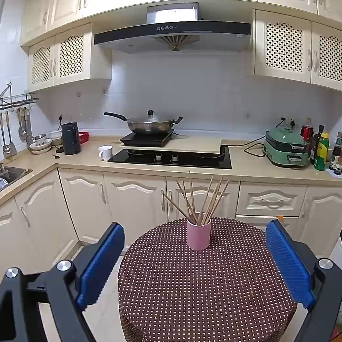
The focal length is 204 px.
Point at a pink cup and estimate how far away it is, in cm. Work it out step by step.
Pixel: (199, 236)
Opposite edges: (186, 234), (210, 234)
Size in pixels = 210 - 186 = 24 px
Actual size: about 7.8 cm
Depth = focal length * actual size / size in pixels = 204 * 7.8 / 24 = 66.3 cm
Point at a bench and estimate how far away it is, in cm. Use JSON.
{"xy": [200, 295], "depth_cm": 47.9}
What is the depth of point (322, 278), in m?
0.061
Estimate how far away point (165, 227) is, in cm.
76.1
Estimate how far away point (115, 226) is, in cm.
10.8
